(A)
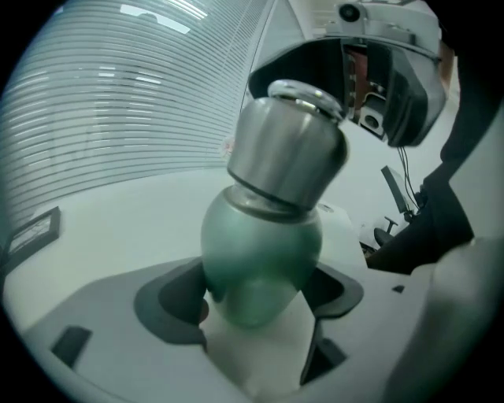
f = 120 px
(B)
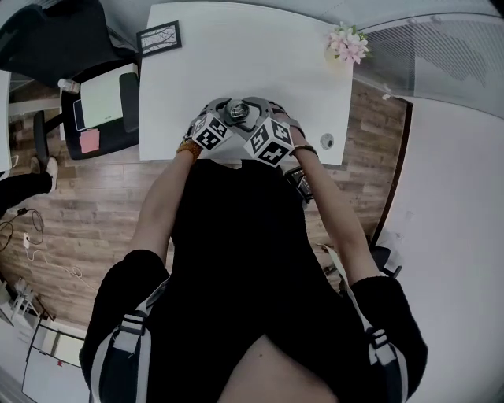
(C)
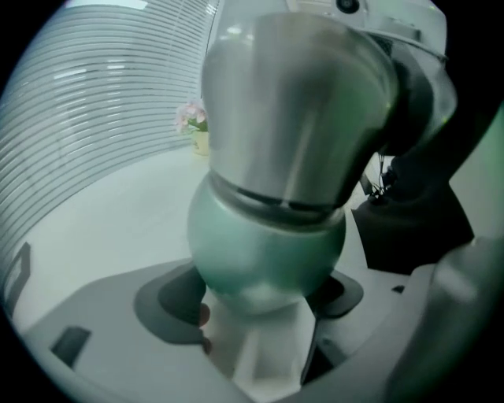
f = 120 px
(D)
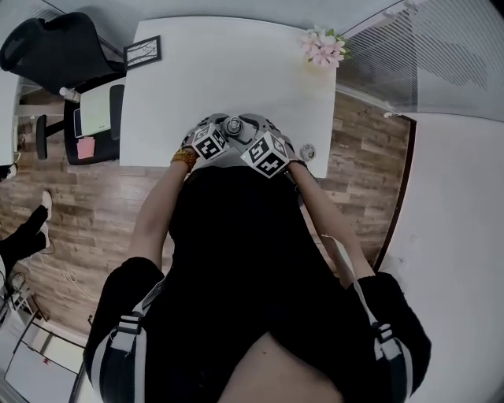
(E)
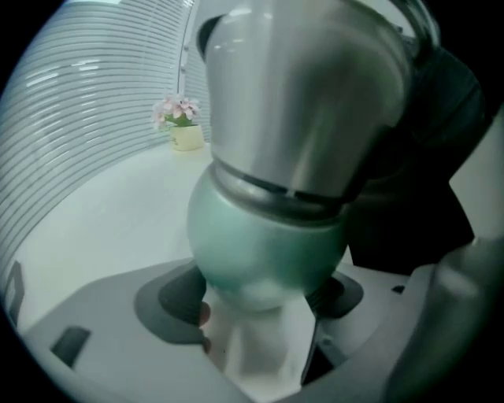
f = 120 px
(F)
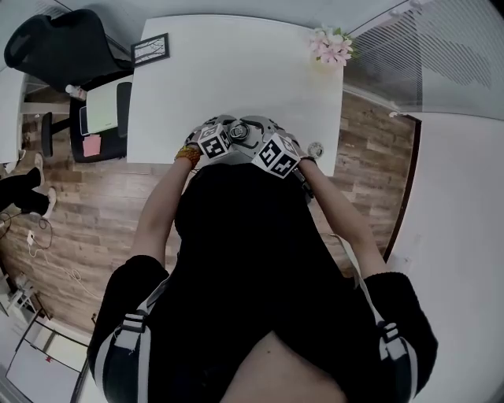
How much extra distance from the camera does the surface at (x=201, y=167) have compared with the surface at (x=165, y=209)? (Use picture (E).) 11 cm
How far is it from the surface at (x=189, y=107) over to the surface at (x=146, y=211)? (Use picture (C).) 29 cm
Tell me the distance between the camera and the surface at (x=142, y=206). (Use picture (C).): 15 cm
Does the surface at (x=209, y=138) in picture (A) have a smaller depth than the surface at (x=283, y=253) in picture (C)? nope
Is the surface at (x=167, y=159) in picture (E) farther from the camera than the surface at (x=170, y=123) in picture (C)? nope
